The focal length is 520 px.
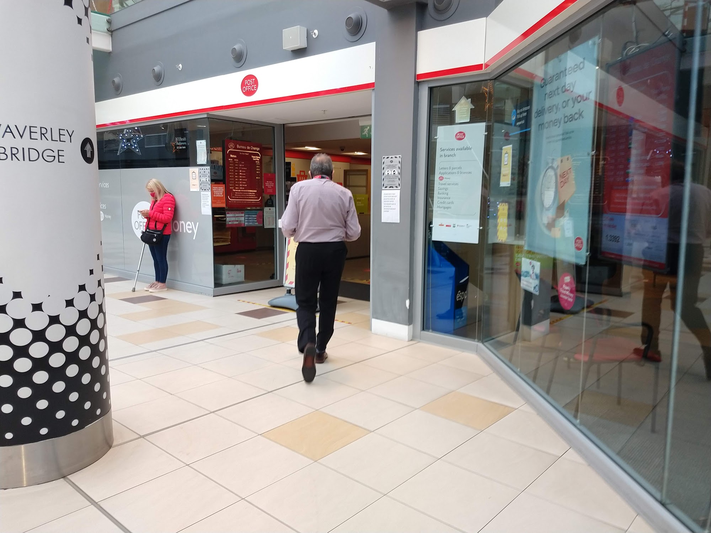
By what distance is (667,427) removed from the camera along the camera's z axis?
7.84ft

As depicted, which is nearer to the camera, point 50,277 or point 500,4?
point 50,277

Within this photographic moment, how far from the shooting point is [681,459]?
96.2 inches

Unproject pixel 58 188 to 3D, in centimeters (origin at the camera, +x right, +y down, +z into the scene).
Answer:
(-140, -37, 245)

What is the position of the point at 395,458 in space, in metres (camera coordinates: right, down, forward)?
(0.21, 1.03, 2.79)

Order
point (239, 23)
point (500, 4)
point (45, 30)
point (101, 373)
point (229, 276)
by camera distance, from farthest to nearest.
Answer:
point (229, 276) → point (239, 23) → point (500, 4) → point (101, 373) → point (45, 30)

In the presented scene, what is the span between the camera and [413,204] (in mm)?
4945

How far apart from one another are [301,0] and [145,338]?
3.87 meters

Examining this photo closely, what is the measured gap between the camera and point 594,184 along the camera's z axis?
2.99 m

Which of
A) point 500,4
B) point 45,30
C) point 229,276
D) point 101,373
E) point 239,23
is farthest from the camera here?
point 229,276

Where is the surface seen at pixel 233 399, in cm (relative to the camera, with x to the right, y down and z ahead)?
(-83, 91, 356)

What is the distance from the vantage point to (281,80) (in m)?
5.86

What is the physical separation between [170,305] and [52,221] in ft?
14.1

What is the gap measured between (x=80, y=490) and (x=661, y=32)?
351cm

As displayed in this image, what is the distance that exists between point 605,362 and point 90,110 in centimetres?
310

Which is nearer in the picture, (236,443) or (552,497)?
(552,497)

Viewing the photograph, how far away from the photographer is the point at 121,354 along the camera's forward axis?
4.55m

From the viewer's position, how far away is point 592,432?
9.41 ft

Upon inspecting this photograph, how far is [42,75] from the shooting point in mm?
2369

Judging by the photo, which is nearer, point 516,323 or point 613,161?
point 613,161

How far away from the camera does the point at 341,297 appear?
7348 mm

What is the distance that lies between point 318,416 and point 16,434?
1.61 m

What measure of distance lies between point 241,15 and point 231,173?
201 cm
